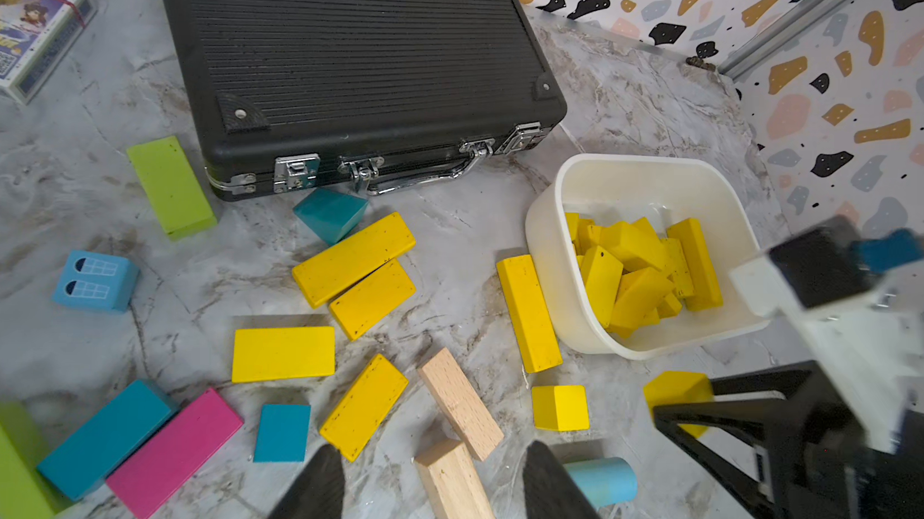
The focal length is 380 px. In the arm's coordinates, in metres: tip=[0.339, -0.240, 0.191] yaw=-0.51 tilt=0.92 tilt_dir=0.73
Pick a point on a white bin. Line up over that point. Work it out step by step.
White bin: pixel (544, 259)
Going straight down, the gripper lands at: (333, 431)
Error right in the picture ≈ 0.159 m
Error up in the picture ≈ 0.120 m
Picture right, in the arm's axes = (cos(yaw), sin(yaw)) = (cos(-0.51), sin(-0.51)) = (0.873, -0.488)
Picture up, in the arm's axes = (-sin(yaw), cos(yaw)) = (0.488, 0.873)
Move = error right × picture right + error up × picture up = 0.159 × (0.873, -0.488) + 0.120 × (0.488, 0.873) = (0.197, 0.027) m
Goal = tip + move = (0.339, -0.240) + (0.197, 0.027) = (0.536, -0.213) m
Length of the move = √(0.197² + 0.027²) = 0.199 m
Lined up to begin with (within 0.02 m)? 0.199 ≥ 0.02, so no
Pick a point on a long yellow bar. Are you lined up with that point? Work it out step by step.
Long yellow bar: pixel (528, 312)
Going straight down, the gripper lands at: (333, 431)
Error right in the picture ≈ 0.152 m
Error up in the picture ≈ 0.081 m
Picture right, in the arm's axes = (cos(yaw), sin(yaw)) = (cos(-0.51), sin(-0.51)) = (0.873, -0.488)
Picture up, in the arm's axes = (-sin(yaw), cos(yaw)) = (0.488, 0.873)
Move = error right × picture right + error up × picture up = 0.152 × (0.873, -0.488) + 0.081 × (0.488, 0.873) = (0.172, -0.003) m
Goal = tip + move = (0.339, -0.240) + (0.172, -0.003) = (0.511, -0.243) m
Length of the move = √(0.172² + (-0.003)²) = 0.172 m
Lined up (within 0.02 m)? 0.172 ≥ 0.02, so no
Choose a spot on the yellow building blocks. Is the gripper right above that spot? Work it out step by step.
Yellow building blocks: pixel (643, 272)
Going straight down, the gripper lands at: (333, 431)
Error right in the picture ≈ 0.240 m
Error up in the picture ≈ 0.111 m
Picture right, in the arm's axes = (cos(yaw), sin(yaw)) = (cos(-0.51), sin(-0.51)) = (0.873, -0.488)
Picture up, in the arm's axes = (-sin(yaw), cos(yaw)) = (0.488, 0.873)
Move = error right × picture right + error up × picture up = 0.240 × (0.873, -0.488) + 0.111 × (0.488, 0.873) = (0.264, -0.020) m
Goal = tip + move = (0.339, -0.240) + (0.264, -0.020) = (0.603, -0.260) m
Length of the move = √(0.264² + (-0.020)²) = 0.265 m
Lined up (within 0.02 m)? 0.265 ≥ 0.02, so no
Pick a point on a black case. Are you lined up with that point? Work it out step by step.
Black case: pixel (347, 39)
Going straight down, the gripper lands at: (333, 431)
Error right in the picture ≈ -0.021 m, ignoring height (the point only appears right of the landing spot because of the viewpoint)
Error up in the picture ≈ 0.245 m
Picture right, in the arm's axes = (cos(yaw), sin(yaw)) = (cos(-0.51), sin(-0.51)) = (0.873, -0.488)
Picture up, in the arm's axes = (-sin(yaw), cos(yaw)) = (0.488, 0.873)
Move = error right × picture right + error up × picture up = -0.021 × (0.873, -0.488) + 0.245 × (0.488, 0.873) = (0.101, 0.224) m
Goal = tip + move = (0.339, -0.240) + (0.101, 0.224) = (0.440, -0.016) m
Length of the move = √(0.101² + 0.224²) = 0.246 m
Lined up (within 0.02 m)? 0.246 ≥ 0.02, so no
